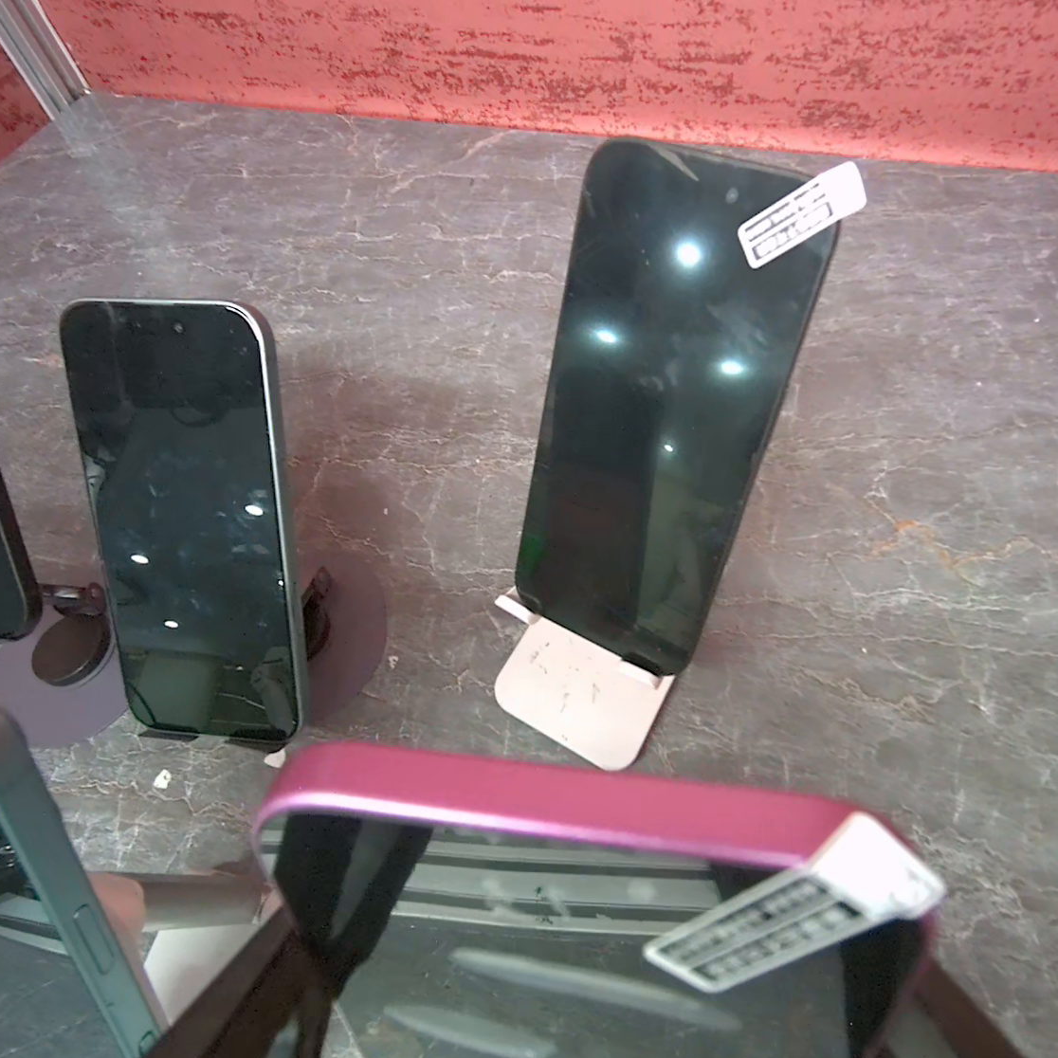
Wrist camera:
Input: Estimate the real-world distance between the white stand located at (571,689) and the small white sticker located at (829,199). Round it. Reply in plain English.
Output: About 18 centimeters apart.
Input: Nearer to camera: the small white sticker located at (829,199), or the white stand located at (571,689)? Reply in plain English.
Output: I'd say the small white sticker.
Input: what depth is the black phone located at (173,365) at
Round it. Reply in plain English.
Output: The depth is 21 centimeters.
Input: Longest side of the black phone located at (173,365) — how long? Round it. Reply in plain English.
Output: Roughly 14 centimeters at its longest.
